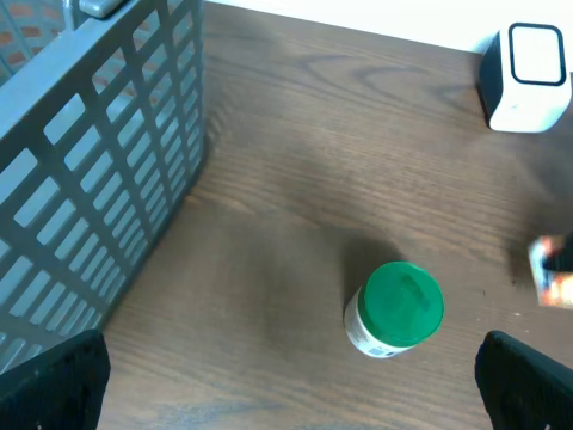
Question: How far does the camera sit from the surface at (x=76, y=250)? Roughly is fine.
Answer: around 9 inches

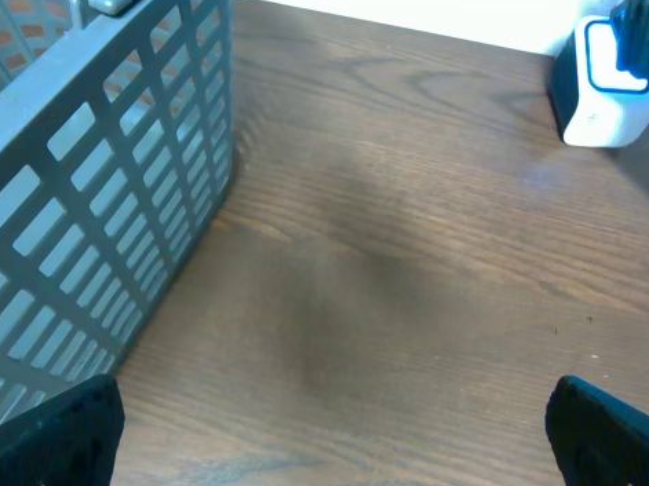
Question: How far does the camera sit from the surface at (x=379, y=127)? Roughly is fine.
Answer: around 20 inches

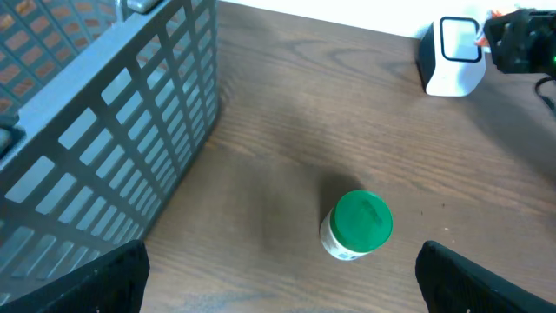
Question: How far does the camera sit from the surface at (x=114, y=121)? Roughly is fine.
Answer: around 8 inches

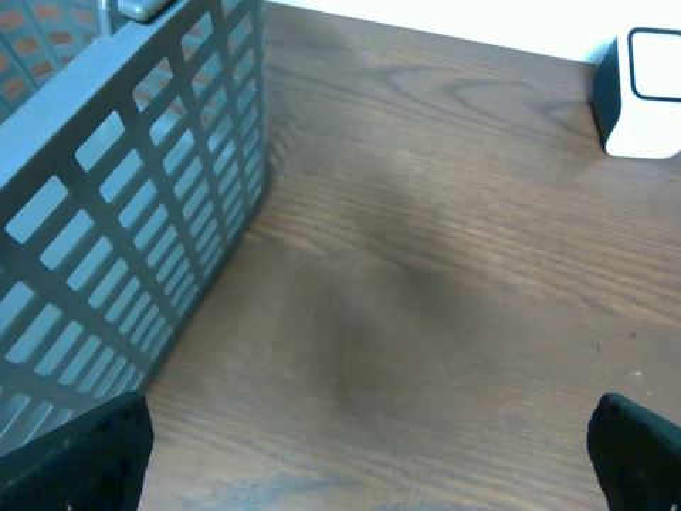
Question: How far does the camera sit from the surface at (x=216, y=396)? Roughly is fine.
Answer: around 15 inches

